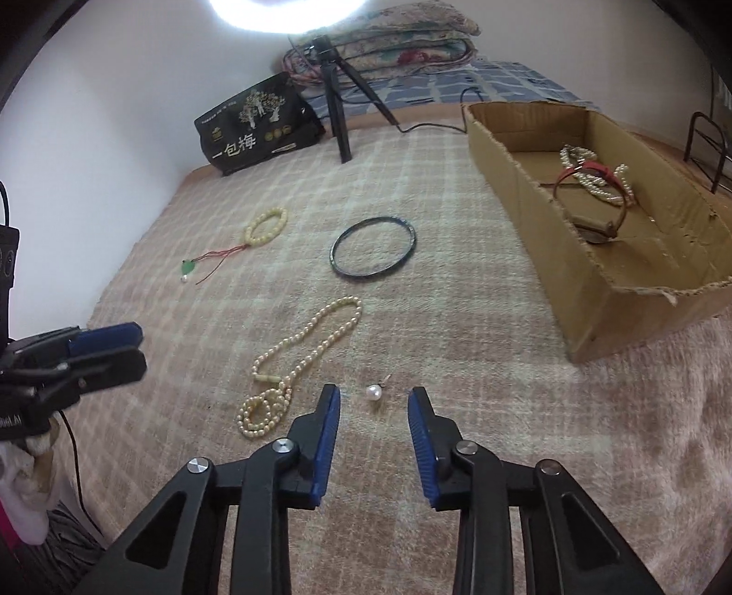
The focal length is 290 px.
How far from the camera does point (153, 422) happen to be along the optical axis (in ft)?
0.596

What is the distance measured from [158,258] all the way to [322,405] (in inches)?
16.74

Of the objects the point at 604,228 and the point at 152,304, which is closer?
the point at 604,228

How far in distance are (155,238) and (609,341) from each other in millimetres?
638

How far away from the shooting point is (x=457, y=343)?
0.154 m

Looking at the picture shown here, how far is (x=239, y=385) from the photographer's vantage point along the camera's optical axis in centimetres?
17.8

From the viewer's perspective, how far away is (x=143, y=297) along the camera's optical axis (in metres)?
0.311

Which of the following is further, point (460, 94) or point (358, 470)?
point (460, 94)

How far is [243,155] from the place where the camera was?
459mm

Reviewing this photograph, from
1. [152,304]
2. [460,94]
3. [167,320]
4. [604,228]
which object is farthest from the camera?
[460,94]

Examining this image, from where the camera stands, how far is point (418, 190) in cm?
25.7

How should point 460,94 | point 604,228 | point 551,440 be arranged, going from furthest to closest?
point 460,94
point 604,228
point 551,440

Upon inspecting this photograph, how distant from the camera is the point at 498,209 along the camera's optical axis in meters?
0.211

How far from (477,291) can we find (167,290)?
342mm

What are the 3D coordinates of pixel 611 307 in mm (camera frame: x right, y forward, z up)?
(100, 84, -2)

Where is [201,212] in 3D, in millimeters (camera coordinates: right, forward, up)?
(-279, 413, 149)

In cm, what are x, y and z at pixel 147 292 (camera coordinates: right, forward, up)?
(-30.5, 31.2, 1.3)

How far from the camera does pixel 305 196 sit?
0.313 m

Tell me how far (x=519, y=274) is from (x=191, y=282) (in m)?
0.321

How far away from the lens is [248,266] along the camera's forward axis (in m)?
0.260

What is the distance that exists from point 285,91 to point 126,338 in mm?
439

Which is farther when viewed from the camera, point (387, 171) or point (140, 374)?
point (387, 171)

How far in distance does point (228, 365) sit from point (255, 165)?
428mm
